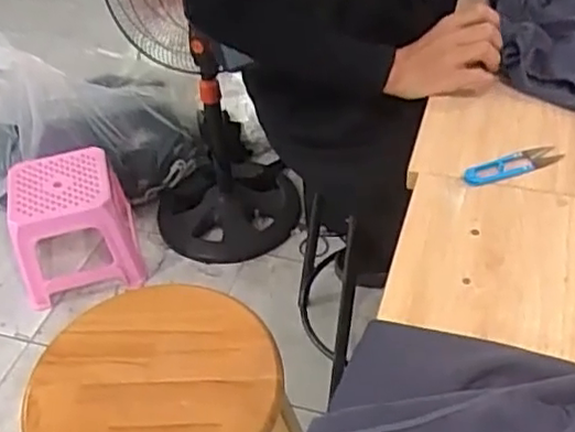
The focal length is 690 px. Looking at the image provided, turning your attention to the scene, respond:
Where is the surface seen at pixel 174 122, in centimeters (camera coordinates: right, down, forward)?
(-29.1, -24.0, 179.4)

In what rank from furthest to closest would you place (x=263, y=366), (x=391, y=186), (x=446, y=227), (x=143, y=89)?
(x=143, y=89), (x=391, y=186), (x=263, y=366), (x=446, y=227)

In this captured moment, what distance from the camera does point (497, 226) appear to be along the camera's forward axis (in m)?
0.689

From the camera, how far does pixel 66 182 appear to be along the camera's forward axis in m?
1.571

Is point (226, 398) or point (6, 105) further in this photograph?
point (6, 105)

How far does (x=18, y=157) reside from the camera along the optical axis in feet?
5.476

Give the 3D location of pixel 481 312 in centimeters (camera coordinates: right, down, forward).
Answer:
(17.3, 8.6, 61.5)

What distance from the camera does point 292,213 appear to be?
1.790m

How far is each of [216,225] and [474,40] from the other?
1.040 meters

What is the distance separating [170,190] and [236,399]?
1.138 metres

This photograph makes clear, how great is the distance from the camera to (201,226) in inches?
69.64

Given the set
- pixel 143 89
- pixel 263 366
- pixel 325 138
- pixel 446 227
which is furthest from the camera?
pixel 143 89

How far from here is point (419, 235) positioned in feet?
2.281

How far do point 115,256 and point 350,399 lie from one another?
1147 mm

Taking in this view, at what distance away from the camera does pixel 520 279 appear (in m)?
0.641

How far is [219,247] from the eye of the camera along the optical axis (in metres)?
1.710

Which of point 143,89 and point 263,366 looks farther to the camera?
point 143,89

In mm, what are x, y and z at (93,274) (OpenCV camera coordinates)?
(-451, 137, 1618)

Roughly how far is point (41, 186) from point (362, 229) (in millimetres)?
744

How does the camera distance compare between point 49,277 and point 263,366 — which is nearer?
point 263,366

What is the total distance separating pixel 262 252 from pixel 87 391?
0.966 meters

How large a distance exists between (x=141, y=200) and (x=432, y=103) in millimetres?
1106

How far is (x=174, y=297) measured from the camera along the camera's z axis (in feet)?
2.885
